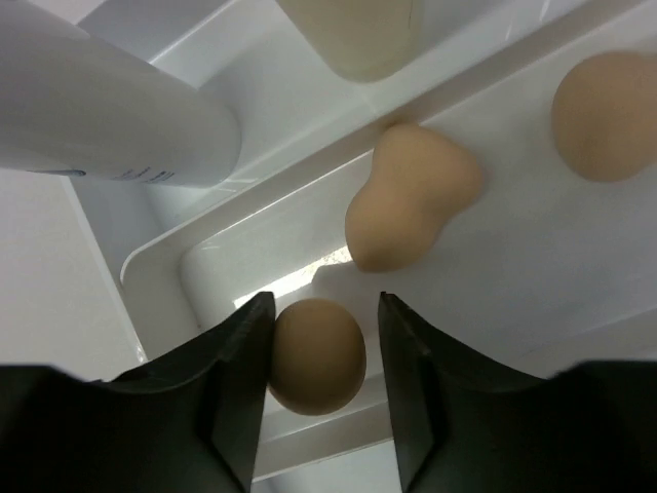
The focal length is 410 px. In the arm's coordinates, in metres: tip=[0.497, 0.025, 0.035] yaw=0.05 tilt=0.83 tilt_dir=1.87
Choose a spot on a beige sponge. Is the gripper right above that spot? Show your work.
Beige sponge: pixel (315, 355)
Where the gripper would land: (325, 301)
Offset right in the image ≈ 0.004 m
Offset up in the image ≈ -0.012 m
Image right, in the arm's axes = (cos(yaw), sin(yaw)) = (cos(0.05), sin(0.05)) = (0.999, 0.050)
Image up, in the arm's axes = (-sin(yaw), cos(yaw)) = (-0.050, 0.999)
Move = offset right × image right + offset up × image up = 0.004 × (0.999, 0.050) + (-0.012) × (-0.050, 0.999) = (0.005, -0.012) m
Goal = tip + move = (0.497, 0.025) + (0.005, -0.012) = (0.502, 0.013) m
Distance to move = √(0.005² + (-0.012)²) = 0.013 m
Lined up (within 0.02 m)? 0.013 < 0.02, so yes
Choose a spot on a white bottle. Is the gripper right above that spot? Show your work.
White bottle: pixel (114, 114)
Where the gripper would land: (325, 301)
Offset right in the image ≈ -0.047 m
Offset up in the image ≈ 0.060 m
Image right, in the arm's axes = (cos(yaw), sin(yaw)) = (cos(0.05), sin(0.05)) = (0.999, 0.050)
Image up, in the arm's axes = (-sin(yaw), cos(yaw)) = (-0.050, 0.999)
Move = offset right × image right + offset up × image up = -0.047 × (0.999, 0.050) + 0.060 × (-0.050, 0.999) = (-0.050, 0.058) m
Goal = tip + move = (0.497, 0.025) + (-0.050, 0.058) = (0.447, 0.083) m
Distance to move = √((-0.050)² + 0.058²) = 0.077 m
Lined up (within 0.02 m)? 0.077 ≥ 0.02, so no
